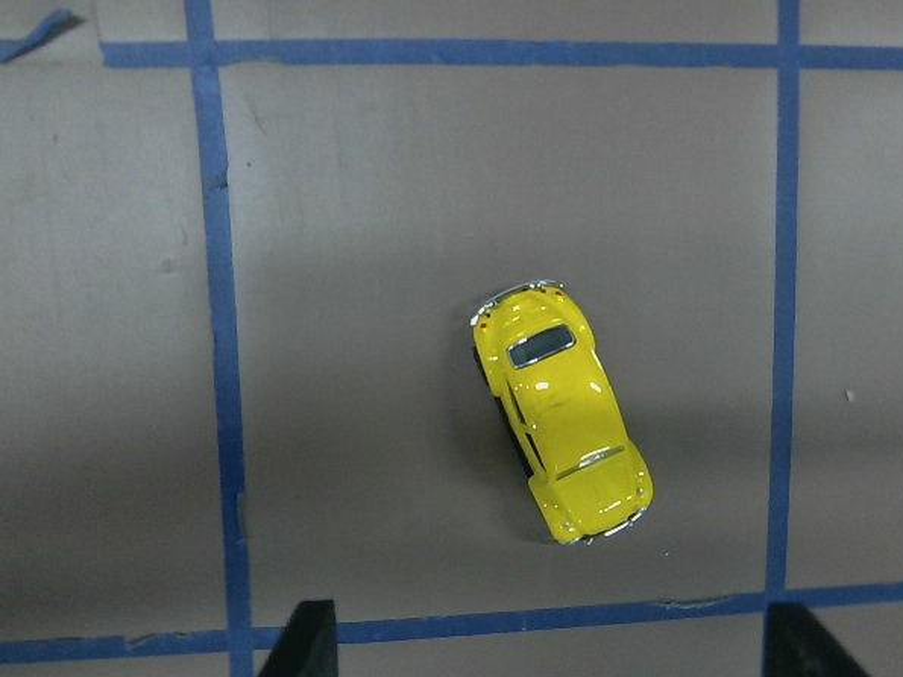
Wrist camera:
| the car at pixel (534, 349) depth estimate | 26.8 cm |
| gripper-frame up/down to the car at pixel (534, 349) | Up: 5.1 cm |
